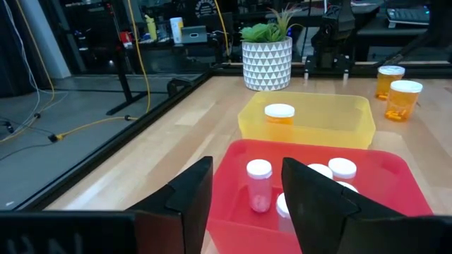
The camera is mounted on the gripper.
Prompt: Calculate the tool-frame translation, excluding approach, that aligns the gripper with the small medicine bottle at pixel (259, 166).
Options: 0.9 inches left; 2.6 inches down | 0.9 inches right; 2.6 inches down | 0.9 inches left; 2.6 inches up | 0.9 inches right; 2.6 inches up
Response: 0.9 inches right; 2.6 inches down

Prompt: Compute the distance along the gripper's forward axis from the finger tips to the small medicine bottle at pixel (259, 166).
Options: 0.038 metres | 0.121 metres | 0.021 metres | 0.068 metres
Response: 0.121 metres

